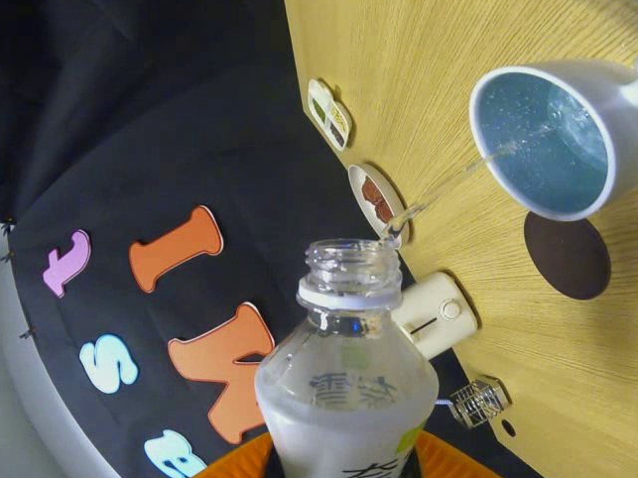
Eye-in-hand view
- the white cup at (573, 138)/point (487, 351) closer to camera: The white cup at (573, 138).
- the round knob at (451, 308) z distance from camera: 43.6 cm.
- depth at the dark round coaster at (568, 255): 21.8 cm.
